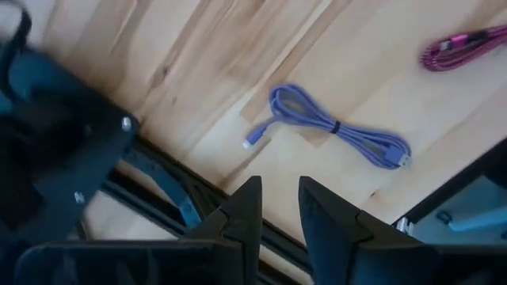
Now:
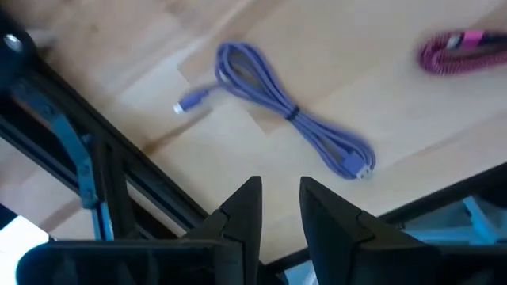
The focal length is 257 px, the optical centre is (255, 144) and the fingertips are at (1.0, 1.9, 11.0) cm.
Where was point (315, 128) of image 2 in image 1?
[356, 134]
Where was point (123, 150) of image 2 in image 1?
[205, 188]
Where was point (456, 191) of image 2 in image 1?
[478, 167]
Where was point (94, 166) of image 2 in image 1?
[194, 203]
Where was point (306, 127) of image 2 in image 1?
[349, 135]
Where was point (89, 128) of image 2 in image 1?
[180, 176]
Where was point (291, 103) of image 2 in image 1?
[332, 119]
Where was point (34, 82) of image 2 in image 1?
[139, 149]
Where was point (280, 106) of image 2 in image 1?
[324, 124]
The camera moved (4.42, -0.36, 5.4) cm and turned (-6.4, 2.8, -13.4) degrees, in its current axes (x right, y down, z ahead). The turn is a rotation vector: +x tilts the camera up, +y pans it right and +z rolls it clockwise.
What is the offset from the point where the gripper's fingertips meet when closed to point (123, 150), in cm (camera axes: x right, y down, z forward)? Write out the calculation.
Same point in image 1: (205, 188)
Lens distortion: small
Corrected for the turn = (205, 188) rotated by (6.4, -2.8, 13.4) degrees = (187, 145)
Parallax in x = 187 − 123 = 64 px
Pixels from centre = 187 − 255 = -68 px
Depth = (focal length × move right − pixels from centre × move ahead) / parallax = (257 × 4.42 − (-68) × 5.4) / 64 = (1135.94 − (-367.2)) / 64 = 1503.14 / 64 = 23.5 cm
Right of the camera = (x − centre x) × depth / focal length = (123 − 255) × 23.5 / 257 = -12.1 cm
Down from the camera = (y − centre y) × depth / focal length = (150 − 144) × 23.5 / 257 = 0.5 cm
Offset = (right, down, depth) − fingertips = (-12.1, 0.5, 23.5) − (1.0, 1.9, 11.0) = (-13.1, -1.4, 12.5) cm
Between the fingers? no
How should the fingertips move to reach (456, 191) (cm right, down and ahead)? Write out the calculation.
Same point in image 1: (478, 167)
Lens distortion: small
Corrected for the turn = (478, 167) rotated by (6.4, -2.8, 13.4) degrees = (447, 185)
Parallax in x = 447 − 456 = -9 px, too small to triangulate
Depth by eye ≈ 24.5 cm
Right of the camera ≈ 19.5 cm
Down from the camera ≈ 4.6 cm
Offset = (right, down, depth) − fingertips = (19.5, 4.6, 24.5) − (1.0, 1.9, 11.0) = (18.5, 2.7, 13.5) cm
Between the fingers? no
